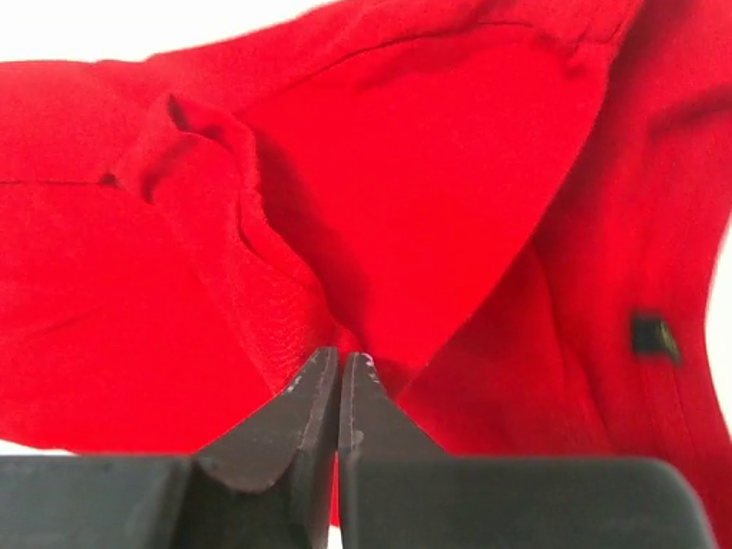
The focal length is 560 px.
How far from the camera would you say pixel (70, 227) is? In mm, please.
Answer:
324 millimetres
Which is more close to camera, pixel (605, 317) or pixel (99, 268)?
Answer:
pixel (605, 317)
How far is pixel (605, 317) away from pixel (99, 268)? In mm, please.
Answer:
267 millimetres
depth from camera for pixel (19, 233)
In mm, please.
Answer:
346 millimetres
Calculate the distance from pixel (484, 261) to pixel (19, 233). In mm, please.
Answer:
296 millimetres
